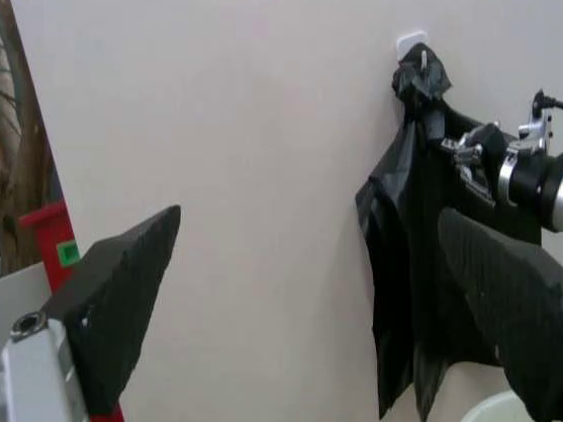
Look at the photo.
### Camera distance of the bag @ (416,266) in inches?
about 20.8 inches

### Give me the range from the camera to pixel (120,67). Measure in inches.
about 21.6 inches

### what is distance of pixel (225,402) to the camera
Measure in inches.
about 24.6 inches

